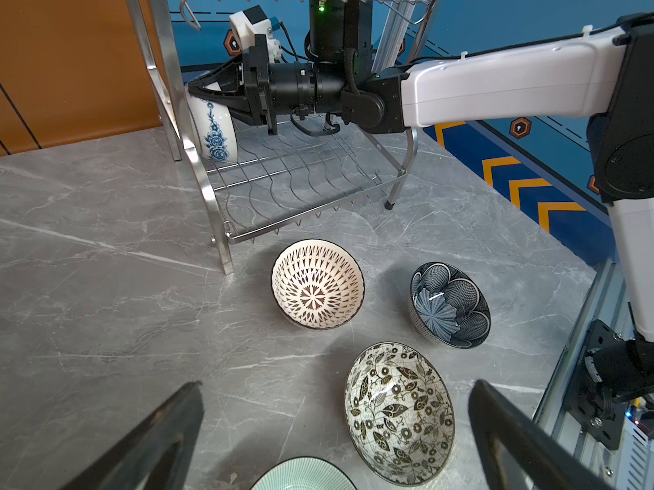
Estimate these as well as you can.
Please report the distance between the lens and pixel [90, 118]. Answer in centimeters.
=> approx. 46.4 centimeters
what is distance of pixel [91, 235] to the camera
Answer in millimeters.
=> approx. 365 millimeters
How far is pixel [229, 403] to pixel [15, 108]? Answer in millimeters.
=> approx. 487 millimeters
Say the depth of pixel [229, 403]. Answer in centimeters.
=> approx. 29.1 centimeters
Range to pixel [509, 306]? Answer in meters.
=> approx. 0.443 meters
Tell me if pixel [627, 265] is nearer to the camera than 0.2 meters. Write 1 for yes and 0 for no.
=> 0
